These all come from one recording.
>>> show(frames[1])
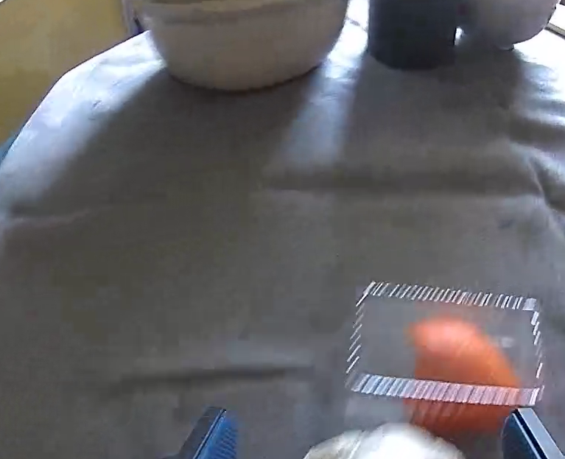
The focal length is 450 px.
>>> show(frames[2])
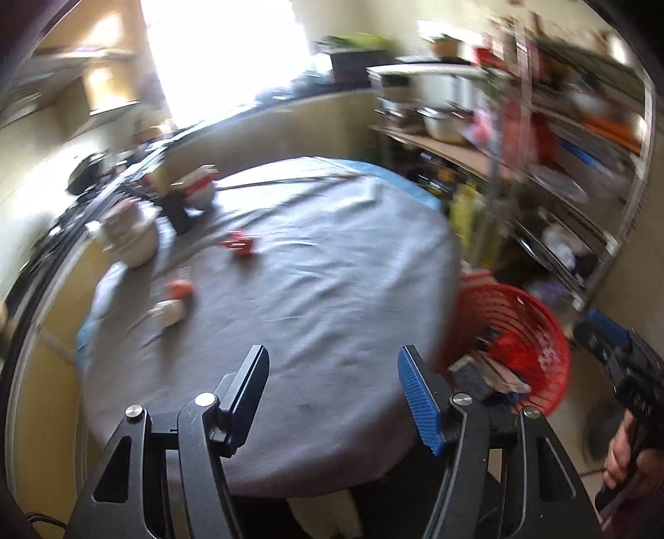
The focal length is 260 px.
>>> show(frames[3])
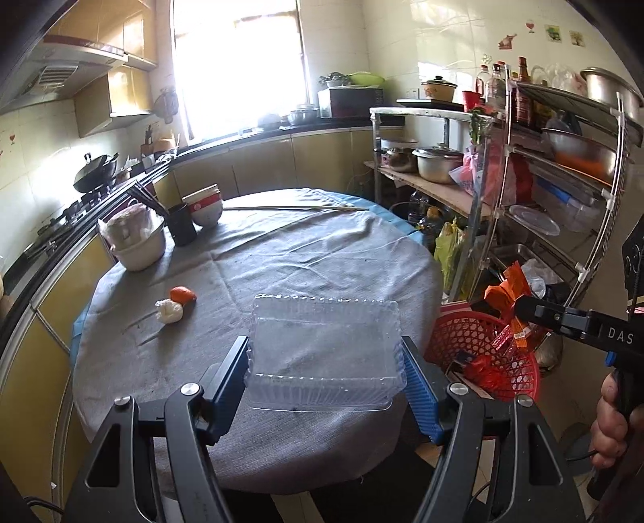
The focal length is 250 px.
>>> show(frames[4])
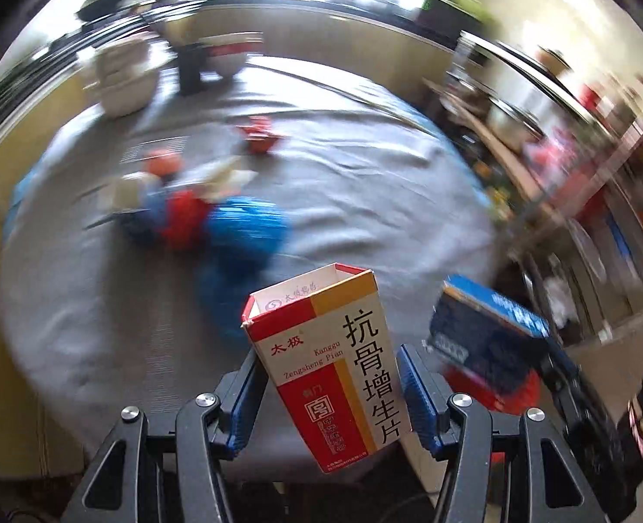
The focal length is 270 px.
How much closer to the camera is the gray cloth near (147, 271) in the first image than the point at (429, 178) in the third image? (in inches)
24.9 in
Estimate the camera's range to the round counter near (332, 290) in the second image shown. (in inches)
around 14.0 in
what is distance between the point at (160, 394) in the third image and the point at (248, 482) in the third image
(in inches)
around 7.1 in
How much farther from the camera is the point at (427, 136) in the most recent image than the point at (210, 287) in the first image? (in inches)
9.3 in
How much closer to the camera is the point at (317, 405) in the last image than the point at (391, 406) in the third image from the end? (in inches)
5.8 in
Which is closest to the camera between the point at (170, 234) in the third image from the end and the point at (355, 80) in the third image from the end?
the point at (170, 234) in the third image from the end
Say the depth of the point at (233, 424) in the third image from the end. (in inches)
around 2.7 in
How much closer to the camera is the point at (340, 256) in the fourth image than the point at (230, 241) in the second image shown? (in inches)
7.4 in
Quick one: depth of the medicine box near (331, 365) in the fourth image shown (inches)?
around 3.5 in
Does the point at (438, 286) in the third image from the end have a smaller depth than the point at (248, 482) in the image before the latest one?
no
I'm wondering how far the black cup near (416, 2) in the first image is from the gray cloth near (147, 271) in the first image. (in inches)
around 10.7 in
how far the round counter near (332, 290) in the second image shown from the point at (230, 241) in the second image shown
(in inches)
around 9.5 in
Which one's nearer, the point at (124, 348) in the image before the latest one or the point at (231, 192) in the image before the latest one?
the point at (124, 348) in the image before the latest one
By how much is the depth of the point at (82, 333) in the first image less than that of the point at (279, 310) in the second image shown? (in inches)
5.6 in
